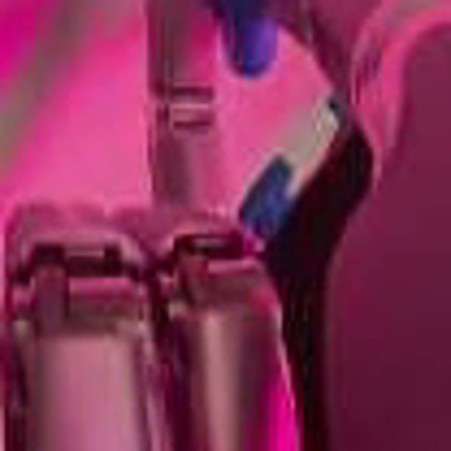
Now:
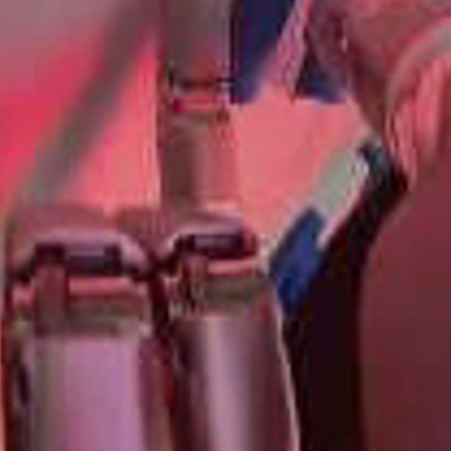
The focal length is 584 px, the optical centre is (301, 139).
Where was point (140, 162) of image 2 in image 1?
[127, 84]
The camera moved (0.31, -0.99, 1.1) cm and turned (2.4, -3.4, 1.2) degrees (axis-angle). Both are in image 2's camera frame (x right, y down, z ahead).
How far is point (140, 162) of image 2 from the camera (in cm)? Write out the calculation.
Same point in image 1: (127, 84)
Lens distortion: too large to triangulate
Depth ≈ 15.7 cm
